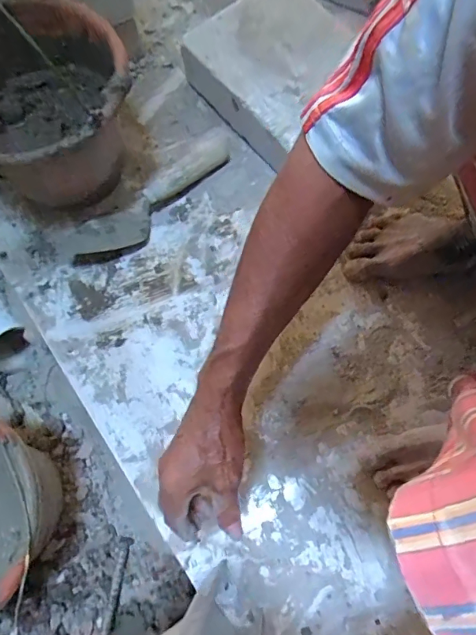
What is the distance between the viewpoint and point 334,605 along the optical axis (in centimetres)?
47.2

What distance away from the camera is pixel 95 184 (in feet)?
2.231

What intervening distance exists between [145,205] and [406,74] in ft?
1.450

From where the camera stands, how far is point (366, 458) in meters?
0.512

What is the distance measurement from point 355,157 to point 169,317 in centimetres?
35.8

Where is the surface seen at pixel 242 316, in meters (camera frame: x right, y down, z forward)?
(0.004, 0.000, 0.357)

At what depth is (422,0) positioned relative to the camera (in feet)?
0.800

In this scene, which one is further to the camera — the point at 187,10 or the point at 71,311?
the point at 187,10

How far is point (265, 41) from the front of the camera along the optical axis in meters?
0.659

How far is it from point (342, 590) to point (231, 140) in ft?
2.092

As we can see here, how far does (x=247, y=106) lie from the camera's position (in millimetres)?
629

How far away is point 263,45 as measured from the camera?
0.656 meters

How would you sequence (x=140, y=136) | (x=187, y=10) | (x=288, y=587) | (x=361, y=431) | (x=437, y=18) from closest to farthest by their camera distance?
(x=437, y=18)
(x=288, y=587)
(x=361, y=431)
(x=140, y=136)
(x=187, y=10)

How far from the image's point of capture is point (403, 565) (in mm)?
183

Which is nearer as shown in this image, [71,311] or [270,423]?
[270,423]

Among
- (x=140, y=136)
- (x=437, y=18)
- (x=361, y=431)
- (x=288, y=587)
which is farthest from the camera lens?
(x=140, y=136)

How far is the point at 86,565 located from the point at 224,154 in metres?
0.618

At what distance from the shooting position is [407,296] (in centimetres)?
59.3

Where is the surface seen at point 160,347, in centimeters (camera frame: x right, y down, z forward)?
(-10.3, 4.1, 59.1)

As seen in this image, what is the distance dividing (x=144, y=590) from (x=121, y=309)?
0.384 metres

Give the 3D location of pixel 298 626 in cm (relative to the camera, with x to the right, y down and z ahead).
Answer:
(6.8, 34.6, 46.7)

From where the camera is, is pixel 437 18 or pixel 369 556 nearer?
pixel 437 18
